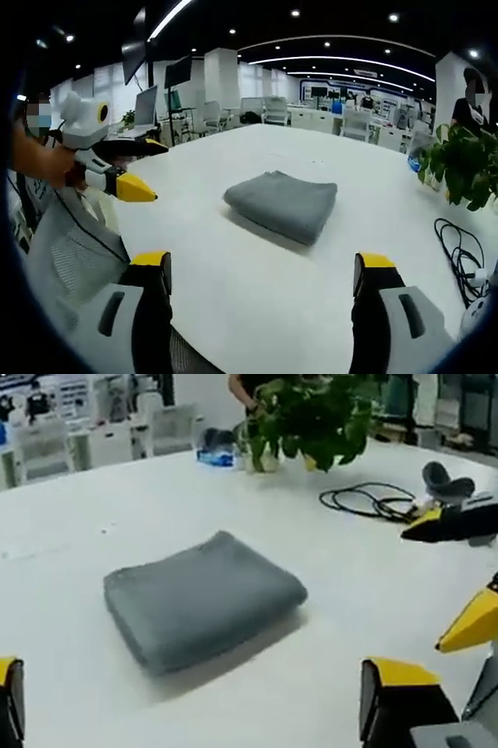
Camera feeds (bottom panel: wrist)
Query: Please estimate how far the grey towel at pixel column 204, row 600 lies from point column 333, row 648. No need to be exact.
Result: ~147mm.
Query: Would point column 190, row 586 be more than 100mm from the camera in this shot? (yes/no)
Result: Yes.
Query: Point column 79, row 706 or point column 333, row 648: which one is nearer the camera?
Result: Point column 79, row 706.
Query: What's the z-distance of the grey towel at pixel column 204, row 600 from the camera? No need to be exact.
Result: ~321mm.
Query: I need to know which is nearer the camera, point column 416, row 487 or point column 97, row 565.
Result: Point column 97, row 565.
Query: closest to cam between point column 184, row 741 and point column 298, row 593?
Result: Point column 184, row 741.
